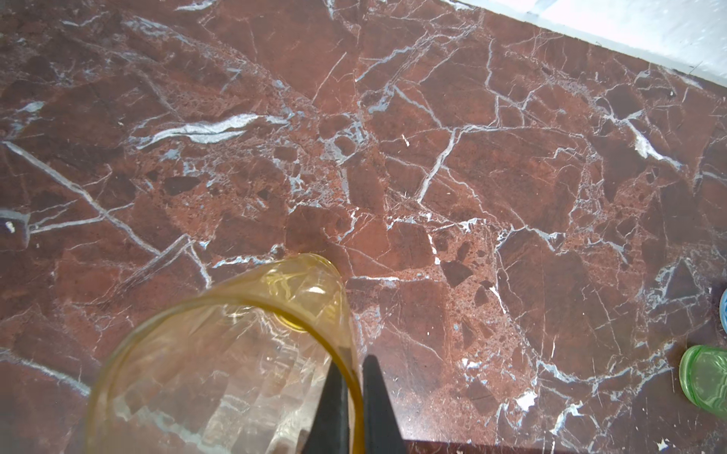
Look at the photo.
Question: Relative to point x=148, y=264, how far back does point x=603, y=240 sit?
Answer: Around 6.5 cm.

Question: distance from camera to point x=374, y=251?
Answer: Around 23.3 cm.

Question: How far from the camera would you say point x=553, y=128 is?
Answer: Around 27.5 cm.

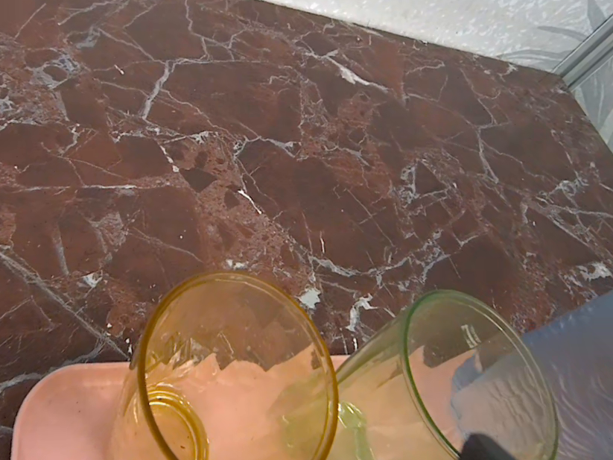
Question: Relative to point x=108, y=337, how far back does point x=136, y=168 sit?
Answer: Around 7.3 cm.

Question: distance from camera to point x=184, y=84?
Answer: Around 46.6 cm.

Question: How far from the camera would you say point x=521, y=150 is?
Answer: Around 69.7 cm.

